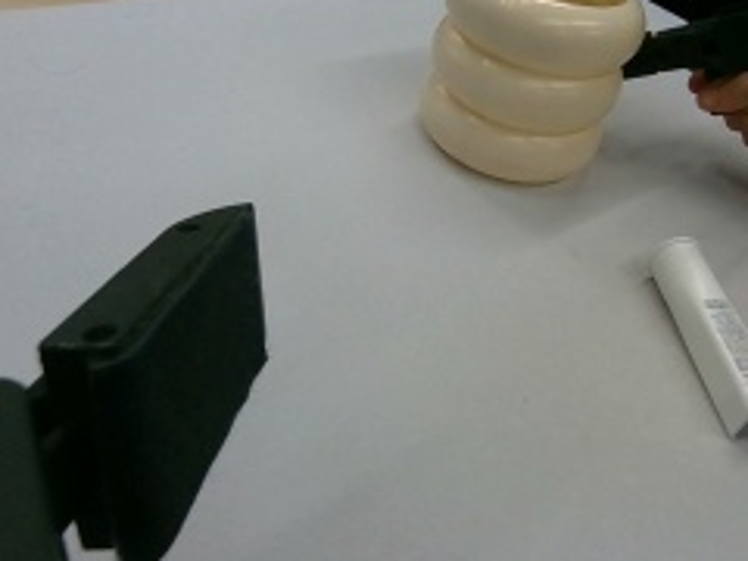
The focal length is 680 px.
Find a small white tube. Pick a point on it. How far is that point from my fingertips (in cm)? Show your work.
Where the fingertips would meet: at (519, 238), depth ~ 11.4 cm
Small white tube: at (743, 388), depth ~ 25.2 cm
Forward = object depth - fingertip depth = 25.2 - 11.4 = 13.8 cm
Right of the fingertips ~ 9.6 cm
Down from the fingertips ~ 6.5 cm
Distance = sqrt(forward**2 + right**2 + down**2) = sqrt(13.8**2 + 9.6**2 + 6.5**2) = 18.0 cm
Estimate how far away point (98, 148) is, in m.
0.312
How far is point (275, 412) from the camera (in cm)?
22.5
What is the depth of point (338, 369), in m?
0.244
